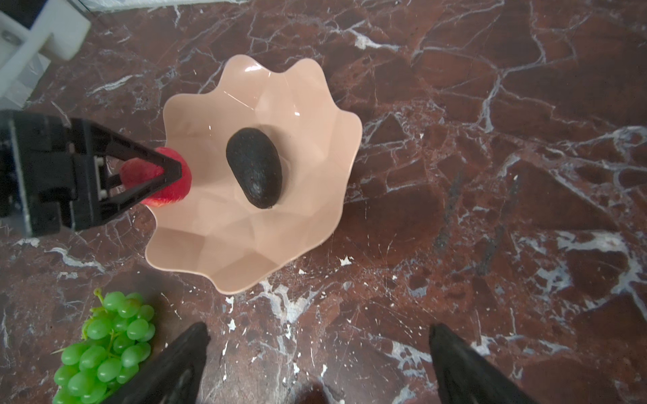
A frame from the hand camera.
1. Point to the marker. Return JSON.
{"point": null}
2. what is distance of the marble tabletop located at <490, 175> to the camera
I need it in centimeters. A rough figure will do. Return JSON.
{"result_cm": 24}
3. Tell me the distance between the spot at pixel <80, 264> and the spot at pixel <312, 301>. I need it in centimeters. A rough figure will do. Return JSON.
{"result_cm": 34}
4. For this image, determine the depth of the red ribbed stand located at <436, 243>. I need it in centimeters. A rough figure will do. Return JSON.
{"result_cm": null}
